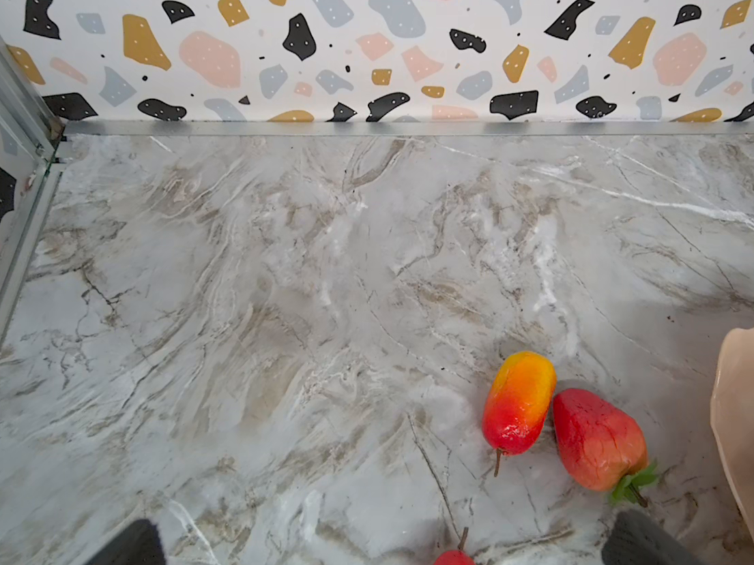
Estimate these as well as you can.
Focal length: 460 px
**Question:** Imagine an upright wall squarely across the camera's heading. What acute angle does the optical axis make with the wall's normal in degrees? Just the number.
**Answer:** 60

